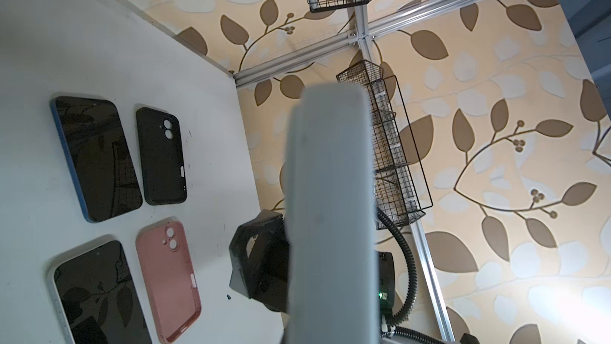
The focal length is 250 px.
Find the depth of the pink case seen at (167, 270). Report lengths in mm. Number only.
371
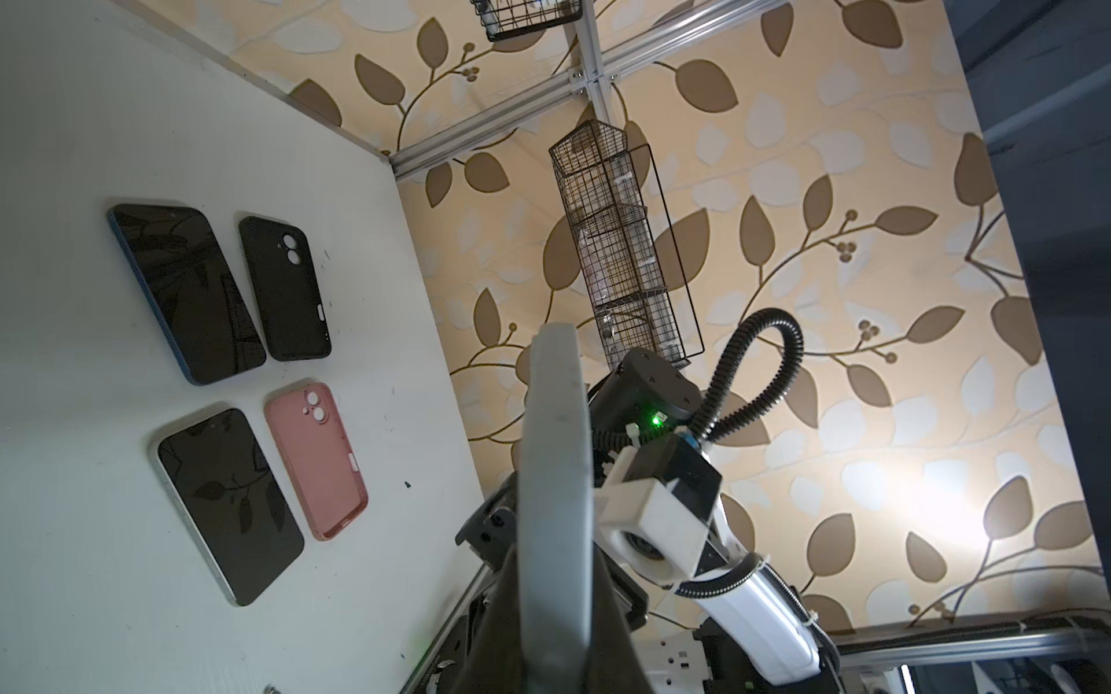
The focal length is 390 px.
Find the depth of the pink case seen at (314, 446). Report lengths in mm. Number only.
420
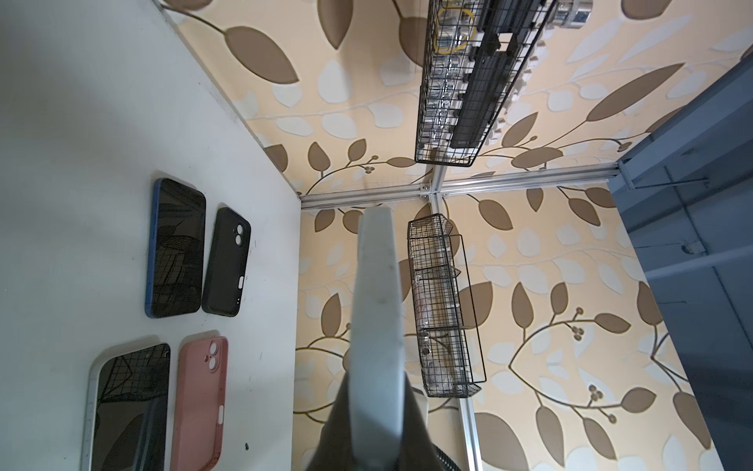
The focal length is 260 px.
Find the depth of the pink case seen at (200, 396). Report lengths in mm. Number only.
331
